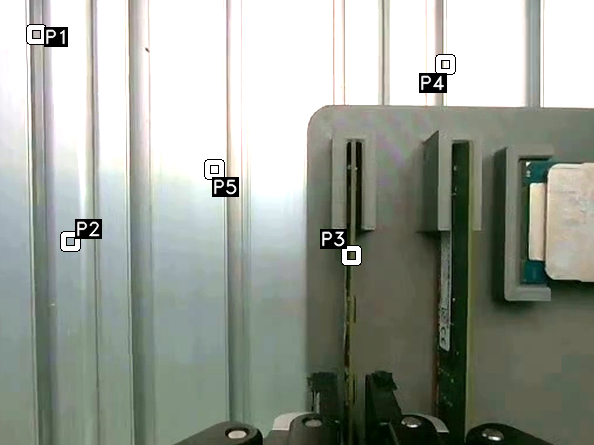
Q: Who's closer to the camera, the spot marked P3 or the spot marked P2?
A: It's the spot marked P3.
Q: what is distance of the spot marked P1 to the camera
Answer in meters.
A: Estimated at 0.20 m.
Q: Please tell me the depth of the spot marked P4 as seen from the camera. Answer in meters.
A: 0.19 m.
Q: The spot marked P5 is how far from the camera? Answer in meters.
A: 0.19 m from the camera.
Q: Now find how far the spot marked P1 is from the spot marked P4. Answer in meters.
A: Roughly 0.17 m.
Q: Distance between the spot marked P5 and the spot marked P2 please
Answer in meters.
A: Best guess: 0.07 m.
